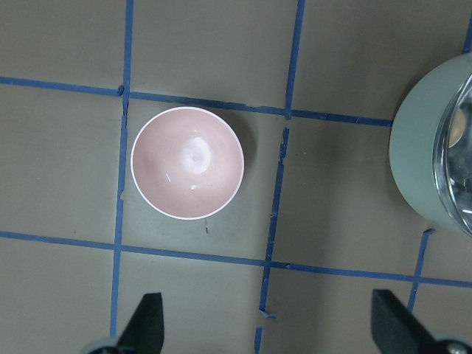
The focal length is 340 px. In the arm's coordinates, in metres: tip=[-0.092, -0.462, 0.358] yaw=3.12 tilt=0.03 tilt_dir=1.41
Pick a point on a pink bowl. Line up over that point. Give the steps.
Pink bowl: at (187, 158)
Where the gripper would land: (248, 182)
Offset right in the image ≈ -0.090 m
Offset up in the image ≈ 0.039 m
Image right, in the arm's axes = (cos(yaw), sin(yaw)) = (cos(3.12), sin(3.12)) = (-1.000, 0.022)
Image up, in the arm's axes = (-sin(yaw), cos(yaw)) = (-0.022, -1.000)
Move = offset right × image right + offset up × image up = -0.090 × (-1.000, 0.022) + 0.039 × (-0.022, -1.000) = (0.089, -0.041) m
Goal = tip + move = (-0.092, -0.462) + (0.089, -0.041) = (-0.003, -0.503) m
Distance to move = √(0.089² + (-0.041)²) = 0.098 m
Lined up already (within 0.02 m)? 0.098 ≥ 0.02, so no
